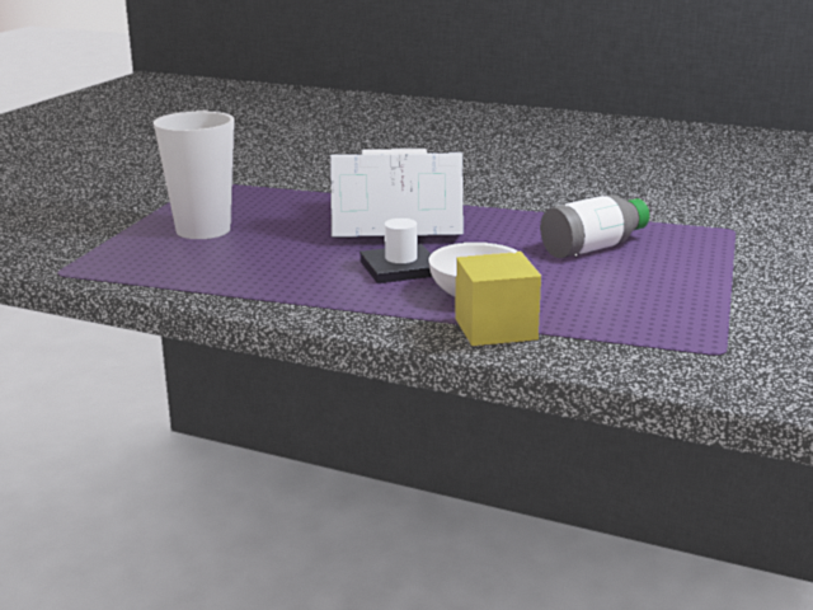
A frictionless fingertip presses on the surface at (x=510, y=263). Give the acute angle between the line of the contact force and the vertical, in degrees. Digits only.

0

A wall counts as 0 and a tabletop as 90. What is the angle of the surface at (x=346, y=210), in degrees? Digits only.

21

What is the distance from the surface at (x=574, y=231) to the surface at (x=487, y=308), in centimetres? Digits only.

19.5

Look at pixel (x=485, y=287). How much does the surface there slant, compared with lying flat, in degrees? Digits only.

89

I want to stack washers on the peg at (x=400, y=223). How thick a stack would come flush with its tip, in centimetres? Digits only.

3.3

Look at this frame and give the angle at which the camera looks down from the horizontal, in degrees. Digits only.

24

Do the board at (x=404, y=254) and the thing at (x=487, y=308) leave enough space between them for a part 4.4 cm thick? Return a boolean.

true

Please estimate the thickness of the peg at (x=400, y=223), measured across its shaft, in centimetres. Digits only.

2.9

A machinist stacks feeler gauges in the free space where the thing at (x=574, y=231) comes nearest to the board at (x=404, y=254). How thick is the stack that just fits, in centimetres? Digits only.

11.1

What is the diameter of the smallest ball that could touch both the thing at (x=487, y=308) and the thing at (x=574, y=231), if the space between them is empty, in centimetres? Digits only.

12.3

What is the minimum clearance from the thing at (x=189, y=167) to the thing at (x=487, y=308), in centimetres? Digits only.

29.7

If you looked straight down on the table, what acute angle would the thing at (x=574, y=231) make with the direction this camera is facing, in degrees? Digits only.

58

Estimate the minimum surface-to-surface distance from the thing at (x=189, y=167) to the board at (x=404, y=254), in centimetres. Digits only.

15.8

